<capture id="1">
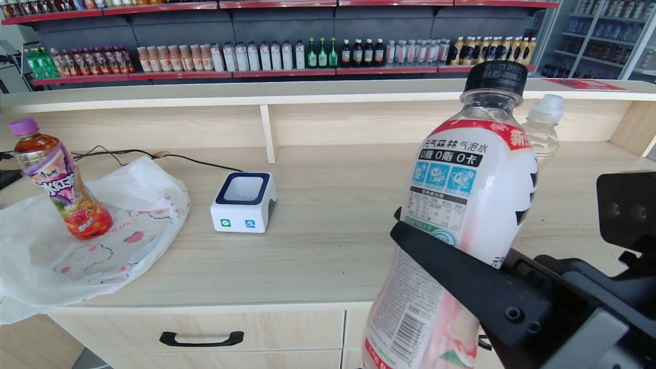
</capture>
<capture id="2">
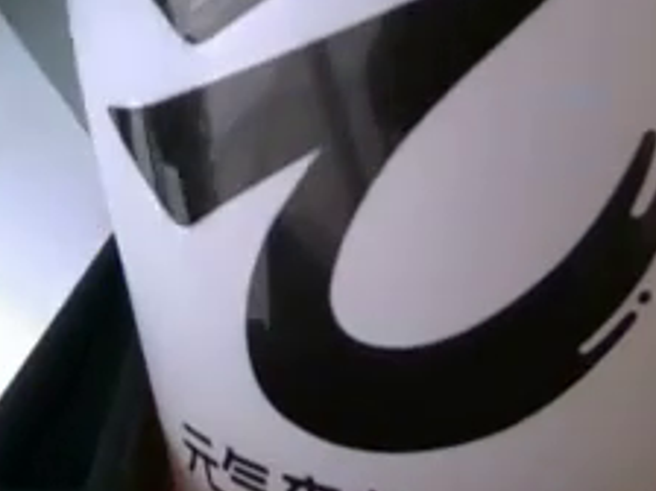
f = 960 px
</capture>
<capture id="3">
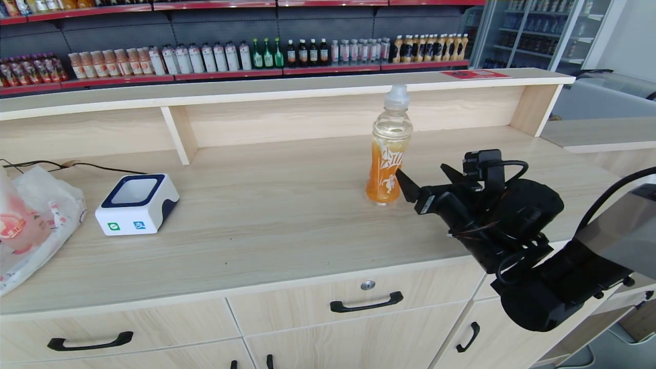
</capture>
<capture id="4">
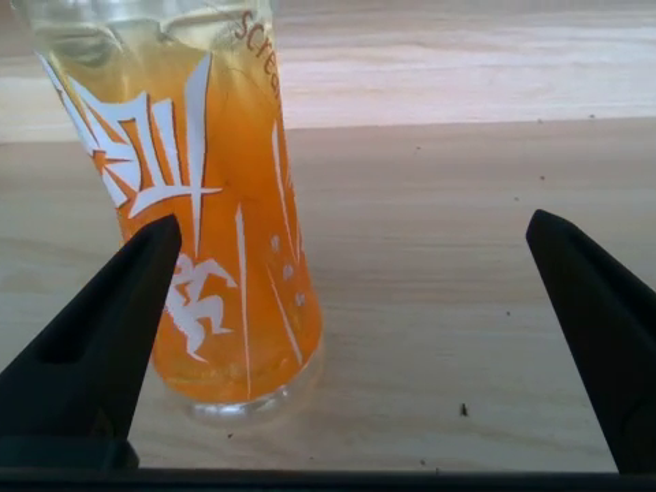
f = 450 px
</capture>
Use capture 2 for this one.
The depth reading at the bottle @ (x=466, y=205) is 6.4 cm.
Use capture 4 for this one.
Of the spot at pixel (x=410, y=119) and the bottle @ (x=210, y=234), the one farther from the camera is the spot at pixel (x=410, y=119).
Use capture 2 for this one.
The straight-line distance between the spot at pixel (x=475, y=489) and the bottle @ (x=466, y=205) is 2.4 cm.
